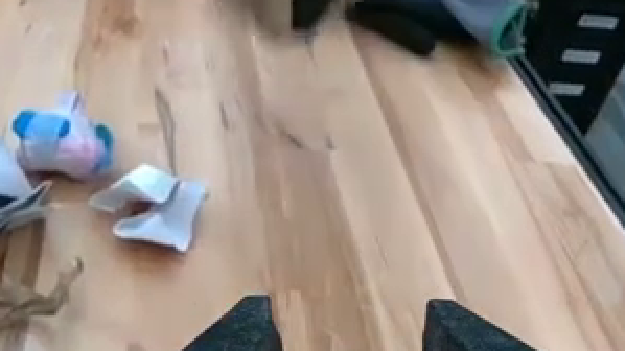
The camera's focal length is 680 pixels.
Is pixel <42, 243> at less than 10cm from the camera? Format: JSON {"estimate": false}
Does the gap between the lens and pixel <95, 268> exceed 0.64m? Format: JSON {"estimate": false}
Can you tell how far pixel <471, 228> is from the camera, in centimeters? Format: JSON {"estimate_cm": 42.6}
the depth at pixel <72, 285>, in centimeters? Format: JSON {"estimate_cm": 33.2}
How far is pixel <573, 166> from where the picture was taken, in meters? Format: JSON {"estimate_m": 0.502}
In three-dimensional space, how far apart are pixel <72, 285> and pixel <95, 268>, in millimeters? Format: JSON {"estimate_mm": 17}
